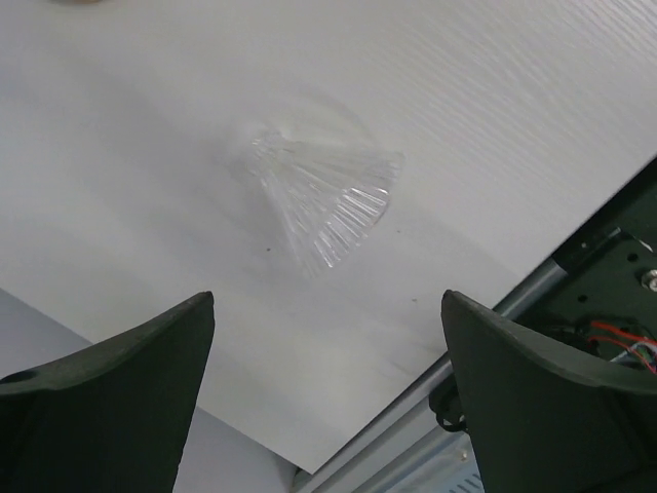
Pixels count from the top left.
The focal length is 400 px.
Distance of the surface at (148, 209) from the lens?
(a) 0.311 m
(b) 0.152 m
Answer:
(a) 0.311 m
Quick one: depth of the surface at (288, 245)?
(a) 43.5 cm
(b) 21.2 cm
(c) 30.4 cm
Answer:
(c) 30.4 cm
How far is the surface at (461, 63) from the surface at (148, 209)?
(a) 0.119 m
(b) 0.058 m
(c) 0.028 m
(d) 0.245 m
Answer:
(d) 0.245 m
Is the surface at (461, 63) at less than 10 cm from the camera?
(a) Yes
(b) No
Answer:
(b) No
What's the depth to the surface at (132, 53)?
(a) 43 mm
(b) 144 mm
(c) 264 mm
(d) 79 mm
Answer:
(c) 264 mm
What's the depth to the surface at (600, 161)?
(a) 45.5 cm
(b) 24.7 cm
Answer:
(b) 24.7 cm
